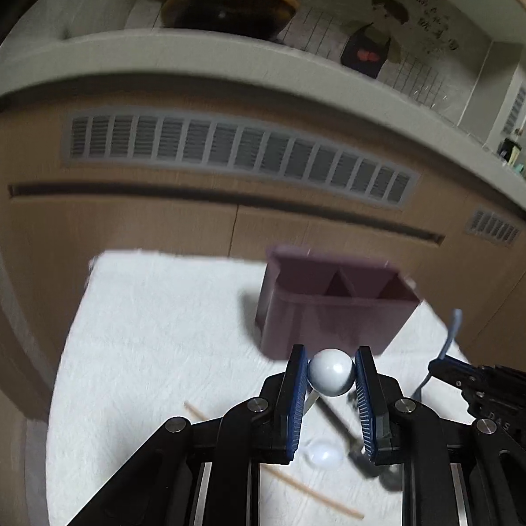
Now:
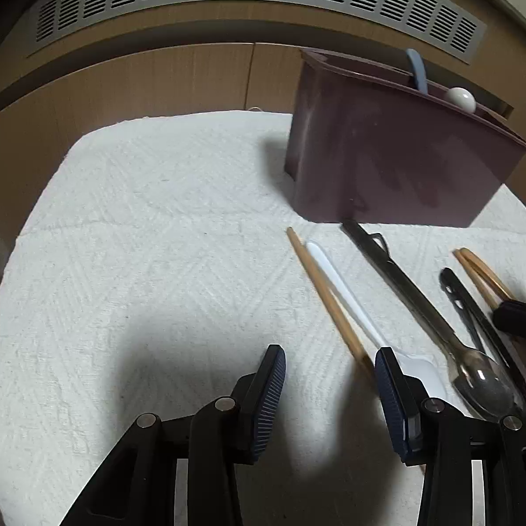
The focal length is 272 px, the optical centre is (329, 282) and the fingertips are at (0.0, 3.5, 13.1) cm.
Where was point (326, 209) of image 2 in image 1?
[280, 351]
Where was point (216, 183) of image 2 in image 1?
[213, 330]
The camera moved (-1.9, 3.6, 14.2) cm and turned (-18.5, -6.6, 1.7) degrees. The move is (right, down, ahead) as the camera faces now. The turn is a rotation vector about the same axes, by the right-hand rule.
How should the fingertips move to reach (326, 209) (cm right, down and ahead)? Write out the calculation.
In image 1: (280, 351)
Lens distortion: too large to triangulate
Depth by eye ≈ 18.0 cm
Right of the camera = (x − centre x) × depth ÷ focal length = (326 − 329) × 18.0 ÷ 272 = -0.2 cm
Down from the camera = (y − centre y) × depth ÷ focal length = (209 − 282) × 18.0 ÷ 272 = -4.8 cm
From the fingertips = (right, down, depth) − fingertips = (-0.2, -4.8, 18.0) − (0.0, 3.5, 13.1) = (-0.2, -8.3, 4.9) cm
Between the fingers? no
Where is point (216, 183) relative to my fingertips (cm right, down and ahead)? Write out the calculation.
In image 1: (213, 330)
Lens distortion: too large to triangulate
Depth by eye ≈ 18.6 cm
Right of the camera ≈ -8.7 cm
Down from the camera ≈ -7.6 cm
From the fingertips = (right, down, depth) − fingertips = (-8.7, -7.6, 18.6) − (0.0, 3.5, 13.1) = (-8.7, -11.1, 5.5) cm
Between the fingers? no
